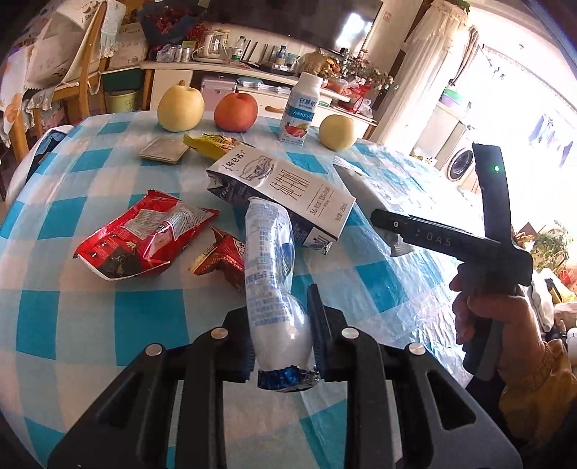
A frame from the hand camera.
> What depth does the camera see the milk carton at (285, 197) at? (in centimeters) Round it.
The depth is 18 centimeters.
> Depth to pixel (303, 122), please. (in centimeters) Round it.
Maybe 36 centimeters.
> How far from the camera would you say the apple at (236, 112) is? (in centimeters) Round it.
Its depth is about 32 centimeters.
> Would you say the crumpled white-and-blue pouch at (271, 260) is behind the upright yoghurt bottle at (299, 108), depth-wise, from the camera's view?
No.
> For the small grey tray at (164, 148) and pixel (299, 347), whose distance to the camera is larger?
I'd go with the small grey tray at (164, 148).
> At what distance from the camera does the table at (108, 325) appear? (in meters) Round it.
It's roughly 0.11 meters from the lens.
